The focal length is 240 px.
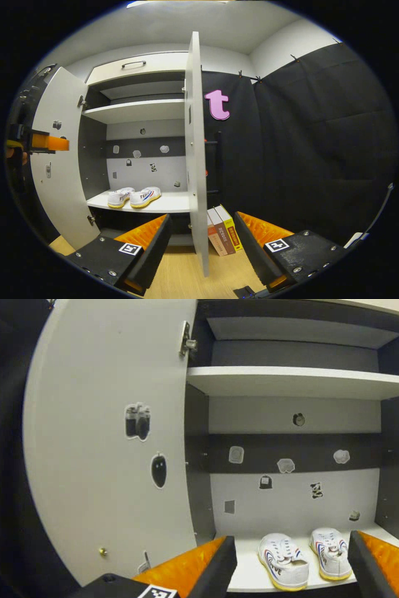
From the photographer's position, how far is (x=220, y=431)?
0.633 meters

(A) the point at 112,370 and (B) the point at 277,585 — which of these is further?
(B) the point at 277,585

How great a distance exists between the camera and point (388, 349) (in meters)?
0.415

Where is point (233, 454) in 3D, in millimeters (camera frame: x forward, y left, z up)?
(632, -93, -20)

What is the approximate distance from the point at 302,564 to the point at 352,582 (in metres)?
0.130

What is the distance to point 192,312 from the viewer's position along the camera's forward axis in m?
0.336

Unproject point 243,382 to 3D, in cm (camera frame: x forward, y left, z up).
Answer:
(41.9, -7.9, 14.3)

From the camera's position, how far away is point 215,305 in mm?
378

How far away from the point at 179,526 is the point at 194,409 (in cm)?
27.6

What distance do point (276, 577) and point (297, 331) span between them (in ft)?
2.114

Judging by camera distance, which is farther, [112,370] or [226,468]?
[226,468]

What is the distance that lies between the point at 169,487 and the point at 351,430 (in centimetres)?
53.1

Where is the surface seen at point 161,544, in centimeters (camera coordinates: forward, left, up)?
(26.1, 5.6, -12.9)

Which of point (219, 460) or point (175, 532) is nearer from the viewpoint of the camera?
point (175, 532)

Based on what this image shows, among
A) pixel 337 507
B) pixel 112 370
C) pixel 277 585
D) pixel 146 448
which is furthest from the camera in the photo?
pixel 337 507

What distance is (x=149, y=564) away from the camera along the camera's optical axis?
223 mm

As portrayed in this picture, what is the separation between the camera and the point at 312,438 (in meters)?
0.573

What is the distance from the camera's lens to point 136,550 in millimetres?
204

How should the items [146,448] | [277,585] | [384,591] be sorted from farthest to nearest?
[277,585] > [146,448] > [384,591]

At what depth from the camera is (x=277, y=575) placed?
0.368 meters

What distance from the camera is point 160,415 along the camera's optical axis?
28.0cm

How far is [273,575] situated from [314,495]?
313 millimetres

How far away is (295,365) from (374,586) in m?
0.631
